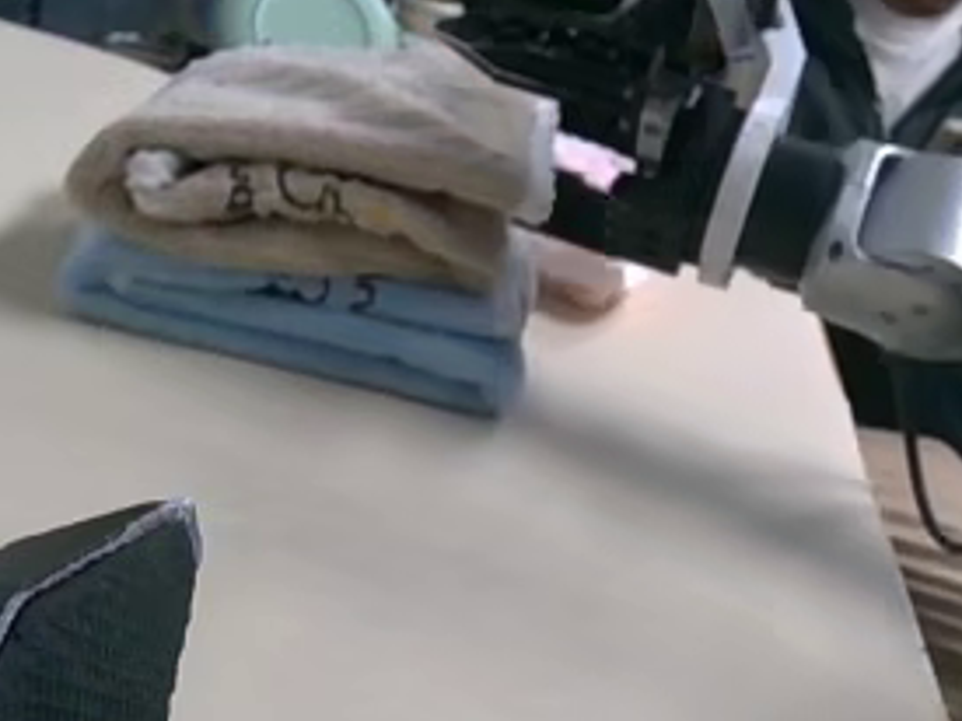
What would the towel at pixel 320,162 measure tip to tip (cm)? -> around 14.7 cm
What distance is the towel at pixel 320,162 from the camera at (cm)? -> around 46.0 cm
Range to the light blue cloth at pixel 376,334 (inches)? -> around 18.8 in
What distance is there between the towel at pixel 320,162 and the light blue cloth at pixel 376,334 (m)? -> around 0.061 m
